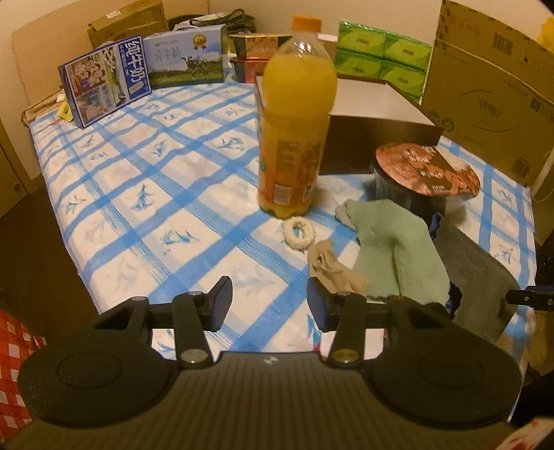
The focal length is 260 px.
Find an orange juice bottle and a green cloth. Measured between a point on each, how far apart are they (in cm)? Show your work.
Orange juice bottle: pixel (296, 138), depth ≈ 28.8 cm
Green cloth: pixel (398, 252), depth ≈ 28.2 cm
Offset in the image plane ≈ 18.1 cm
Depth offset = 28.8 − 28.2 = 0.6 cm
Total distance = √(offset in the image plane² + depth offset²) = √(18.1² + 0.6²) = 18.1 cm
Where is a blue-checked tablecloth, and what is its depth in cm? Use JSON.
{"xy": [155, 194], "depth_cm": 41.0}
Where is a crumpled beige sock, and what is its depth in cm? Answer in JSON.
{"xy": [329, 270], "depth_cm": 27.9}
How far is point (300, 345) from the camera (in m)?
0.259
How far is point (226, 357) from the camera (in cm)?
5.9
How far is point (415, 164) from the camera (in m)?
0.345
